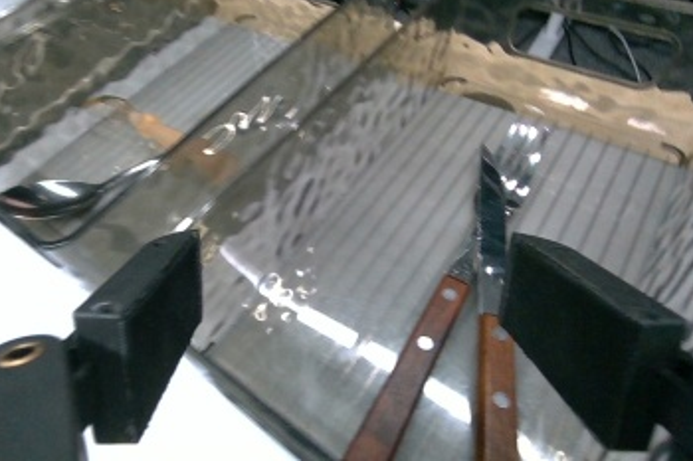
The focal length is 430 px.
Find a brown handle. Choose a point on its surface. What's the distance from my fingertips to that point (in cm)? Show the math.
Where the fingertips would meet: pixel (342, 248), depth ≈ 11.2 cm
Brown handle: pixel (495, 426), depth ≈ 16.3 cm
Ahead = object depth − fingertip depth = 16.3 − 11.2 = 5.1 cm
Right of the fingertips ≈ 6.2 cm
Down from the fingertips ≈ 7.1 cm
Distance = √(ahead² + right² + down²) = √(5.1² + 6.2² + 7.1²) = 10.7 cm
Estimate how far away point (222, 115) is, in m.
0.19
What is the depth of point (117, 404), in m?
0.07
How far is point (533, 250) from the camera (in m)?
0.09
